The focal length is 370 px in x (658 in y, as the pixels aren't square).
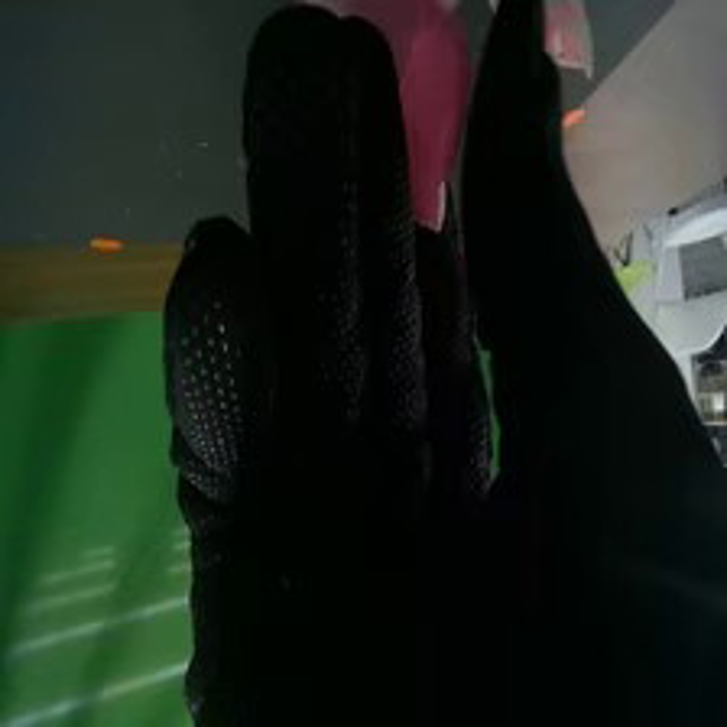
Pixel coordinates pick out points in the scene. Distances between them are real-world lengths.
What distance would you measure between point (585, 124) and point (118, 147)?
287 millimetres

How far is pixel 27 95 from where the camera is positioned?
0.162m

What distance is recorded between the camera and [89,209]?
0.231 meters

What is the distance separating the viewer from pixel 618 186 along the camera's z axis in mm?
330

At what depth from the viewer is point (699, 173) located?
33.7cm

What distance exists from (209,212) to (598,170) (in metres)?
0.306

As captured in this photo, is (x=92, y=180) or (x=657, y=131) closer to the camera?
(x=92, y=180)

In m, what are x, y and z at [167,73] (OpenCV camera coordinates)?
(-0.090, -0.073, 0.164)

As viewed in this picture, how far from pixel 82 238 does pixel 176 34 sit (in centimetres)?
16.1

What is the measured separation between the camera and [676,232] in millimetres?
1813

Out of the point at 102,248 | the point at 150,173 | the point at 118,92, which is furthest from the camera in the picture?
the point at 102,248

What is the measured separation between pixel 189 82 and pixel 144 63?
0.018 meters

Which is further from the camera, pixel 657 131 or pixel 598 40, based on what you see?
pixel 657 131

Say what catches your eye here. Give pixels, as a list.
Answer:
- deep-pink flower (430, 98)

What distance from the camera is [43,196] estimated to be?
0.214m

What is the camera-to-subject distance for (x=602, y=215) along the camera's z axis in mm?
379

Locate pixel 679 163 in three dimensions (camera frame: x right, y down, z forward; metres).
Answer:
(0.270, -0.096, 0.314)

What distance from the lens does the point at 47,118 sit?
173 mm
